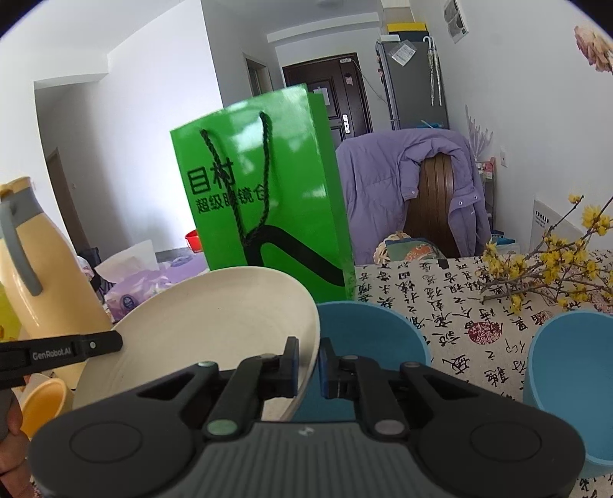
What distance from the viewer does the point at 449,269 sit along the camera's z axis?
0.379m

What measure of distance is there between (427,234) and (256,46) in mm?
3527

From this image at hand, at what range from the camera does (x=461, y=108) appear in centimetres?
170.4

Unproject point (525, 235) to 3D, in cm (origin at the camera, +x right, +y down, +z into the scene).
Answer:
(111.6, -21.4, 113.1)

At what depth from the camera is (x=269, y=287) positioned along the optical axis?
0.633ft

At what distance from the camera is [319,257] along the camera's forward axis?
0.303 m

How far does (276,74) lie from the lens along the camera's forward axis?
337.1 centimetres

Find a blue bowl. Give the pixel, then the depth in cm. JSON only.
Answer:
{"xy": [375, 337], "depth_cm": 23.4}

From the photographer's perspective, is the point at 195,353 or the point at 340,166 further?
the point at 340,166

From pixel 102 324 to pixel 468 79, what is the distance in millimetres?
2292

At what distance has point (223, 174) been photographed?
271 millimetres

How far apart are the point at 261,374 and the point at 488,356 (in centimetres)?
24.6

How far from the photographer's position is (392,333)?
0.220m

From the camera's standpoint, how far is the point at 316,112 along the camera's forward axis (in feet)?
0.797

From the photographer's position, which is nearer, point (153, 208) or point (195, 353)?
point (195, 353)

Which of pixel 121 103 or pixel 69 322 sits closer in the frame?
pixel 69 322

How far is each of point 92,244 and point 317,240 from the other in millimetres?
4244

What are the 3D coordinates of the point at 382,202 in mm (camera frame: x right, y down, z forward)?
(236, -232, 849)

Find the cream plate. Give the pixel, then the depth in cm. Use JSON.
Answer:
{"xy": [214, 326], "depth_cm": 19.6}
